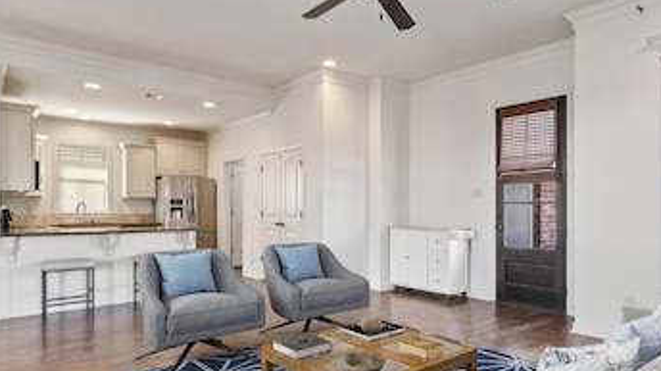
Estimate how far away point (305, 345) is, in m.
2.848
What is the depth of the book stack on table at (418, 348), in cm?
285.0
